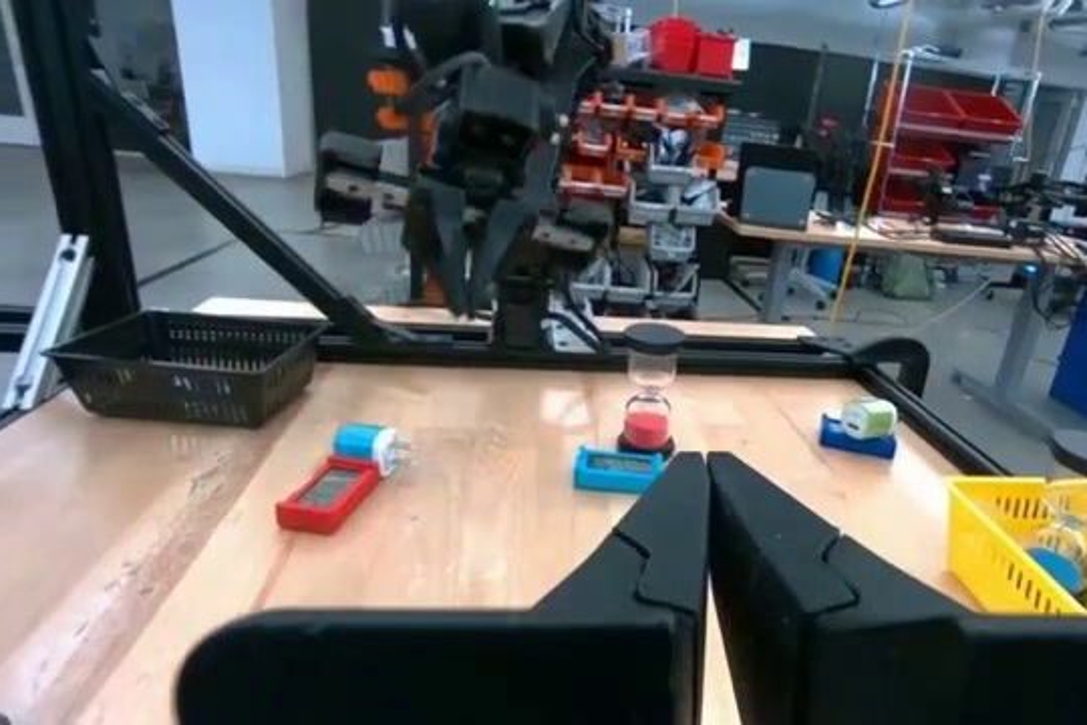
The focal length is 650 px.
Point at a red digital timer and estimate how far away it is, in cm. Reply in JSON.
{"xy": [317, 510], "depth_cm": 38.3}
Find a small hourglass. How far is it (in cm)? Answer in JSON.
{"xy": [657, 339], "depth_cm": 49.8}
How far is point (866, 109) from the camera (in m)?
3.82
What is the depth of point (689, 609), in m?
0.06
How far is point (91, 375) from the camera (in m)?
0.47
